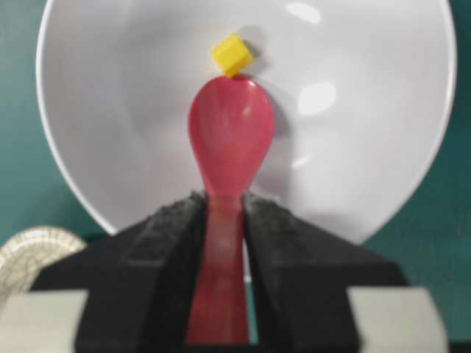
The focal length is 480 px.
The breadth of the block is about 1.4 cm.
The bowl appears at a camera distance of 20.5 cm.
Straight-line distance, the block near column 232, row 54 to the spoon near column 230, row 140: 4.3 cm.
